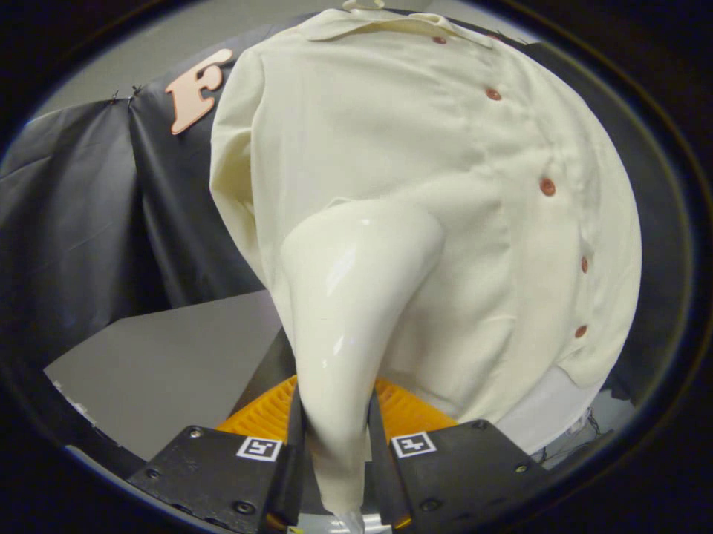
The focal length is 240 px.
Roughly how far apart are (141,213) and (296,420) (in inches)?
29.30

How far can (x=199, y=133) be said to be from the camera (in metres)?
0.458

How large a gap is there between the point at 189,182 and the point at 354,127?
0.568m

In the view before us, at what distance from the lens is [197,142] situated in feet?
1.536

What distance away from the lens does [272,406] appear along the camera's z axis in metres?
0.093

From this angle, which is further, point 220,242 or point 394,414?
point 220,242

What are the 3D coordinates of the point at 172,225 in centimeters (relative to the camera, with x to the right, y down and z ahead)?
(-51.1, -14.1, 53.4)

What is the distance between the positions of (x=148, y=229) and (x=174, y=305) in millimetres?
279

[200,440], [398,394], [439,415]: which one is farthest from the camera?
[398,394]

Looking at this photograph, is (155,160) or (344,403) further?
(155,160)

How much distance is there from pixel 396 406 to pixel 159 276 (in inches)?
28.80

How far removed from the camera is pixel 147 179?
0.472 metres

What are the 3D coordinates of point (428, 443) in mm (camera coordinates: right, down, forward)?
(26, 66, 57)

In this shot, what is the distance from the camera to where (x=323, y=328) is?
0.112 metres

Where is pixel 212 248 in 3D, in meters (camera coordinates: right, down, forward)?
(-0.380, -0.060, 0.567)

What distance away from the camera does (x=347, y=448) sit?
0.293 feet

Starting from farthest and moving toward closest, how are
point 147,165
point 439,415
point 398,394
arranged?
point 147,165 > point 398,394 > point 439,415

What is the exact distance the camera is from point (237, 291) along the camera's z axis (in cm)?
60.3

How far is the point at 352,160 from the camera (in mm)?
182

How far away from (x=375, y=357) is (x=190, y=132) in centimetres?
75.1

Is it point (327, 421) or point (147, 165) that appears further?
point (147, 165)

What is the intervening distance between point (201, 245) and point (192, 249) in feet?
0.115

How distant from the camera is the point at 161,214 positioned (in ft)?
1.698
